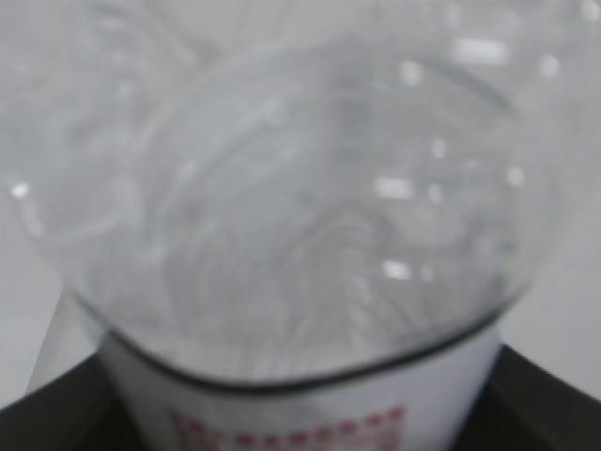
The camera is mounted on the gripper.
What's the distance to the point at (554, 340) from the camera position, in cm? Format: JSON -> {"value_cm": 28.2}
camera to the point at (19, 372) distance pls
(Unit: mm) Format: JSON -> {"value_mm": 363}
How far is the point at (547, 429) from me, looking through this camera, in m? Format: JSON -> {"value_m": 0.062}
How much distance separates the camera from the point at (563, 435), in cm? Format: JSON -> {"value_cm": 6.0}
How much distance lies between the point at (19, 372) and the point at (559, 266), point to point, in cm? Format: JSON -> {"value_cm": 40.0}
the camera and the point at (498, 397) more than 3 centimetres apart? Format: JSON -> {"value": true}
